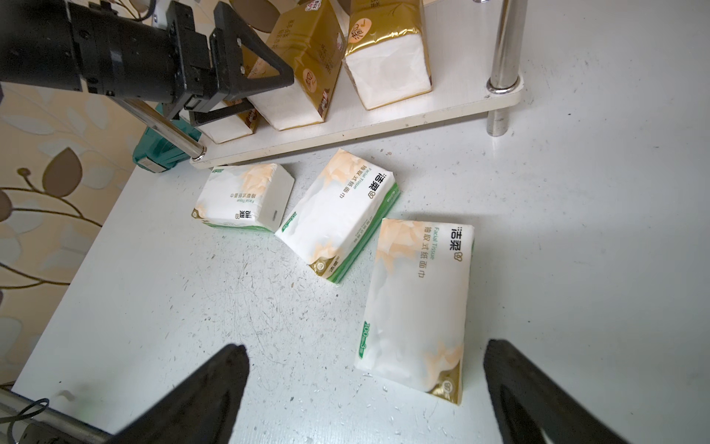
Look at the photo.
The forward distance from the fingertips along the tool axis to the white tissue pack at (410, 350) is 7 centimetres.
Seen from the wrist camera, the white tissue pack at (410, 350) is offset from the fingertips by 4 centimetres right.
